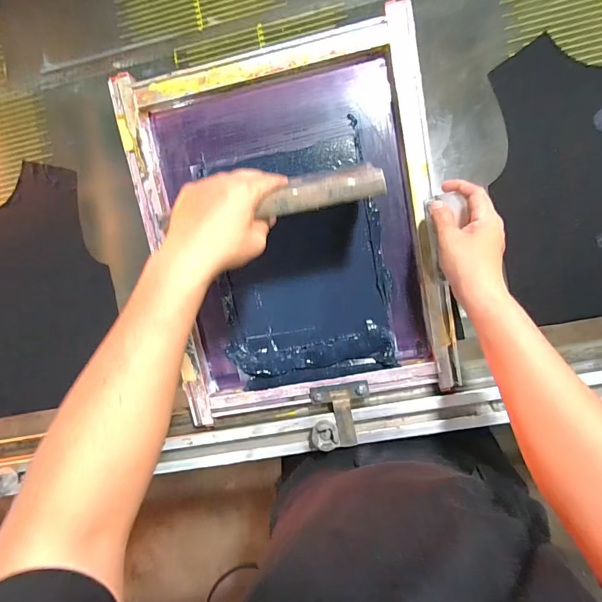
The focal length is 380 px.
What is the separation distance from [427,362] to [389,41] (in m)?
0.428

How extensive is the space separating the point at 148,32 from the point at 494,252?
0.644 meters

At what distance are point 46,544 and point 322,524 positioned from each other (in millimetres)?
218

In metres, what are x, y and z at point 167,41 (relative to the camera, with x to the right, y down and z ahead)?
(-0.222, -0.429, 0.621)

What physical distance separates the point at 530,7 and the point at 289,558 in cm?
76.8

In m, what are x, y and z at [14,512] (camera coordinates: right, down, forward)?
(-0.185, 0.137, 0.241)

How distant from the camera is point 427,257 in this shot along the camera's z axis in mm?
515

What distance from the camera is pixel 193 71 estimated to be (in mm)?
504

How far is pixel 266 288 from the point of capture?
22.28 inches

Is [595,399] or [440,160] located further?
[440,160]

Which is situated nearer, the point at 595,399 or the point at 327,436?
the point at 595,399

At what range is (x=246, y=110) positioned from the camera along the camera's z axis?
519 millimetres

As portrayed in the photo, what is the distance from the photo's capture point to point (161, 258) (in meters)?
0.321

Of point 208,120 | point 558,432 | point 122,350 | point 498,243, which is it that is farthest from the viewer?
point 208,120

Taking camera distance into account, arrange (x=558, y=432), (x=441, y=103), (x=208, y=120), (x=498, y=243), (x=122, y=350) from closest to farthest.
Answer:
(x=122, y=350), (x=558, y=432), (x=498, y=243), (x=208, y=120), (x=441, y=103)

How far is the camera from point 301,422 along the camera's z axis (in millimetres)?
562

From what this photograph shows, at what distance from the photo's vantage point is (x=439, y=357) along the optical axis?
54.0 centimetres

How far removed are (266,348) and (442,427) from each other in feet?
0.917

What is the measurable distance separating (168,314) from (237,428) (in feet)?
1.091

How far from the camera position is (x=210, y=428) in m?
0.591

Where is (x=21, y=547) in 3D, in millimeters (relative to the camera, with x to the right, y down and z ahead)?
(-170, 150, 227)

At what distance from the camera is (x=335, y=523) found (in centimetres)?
34.5

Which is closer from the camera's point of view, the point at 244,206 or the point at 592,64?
the point at 244,206
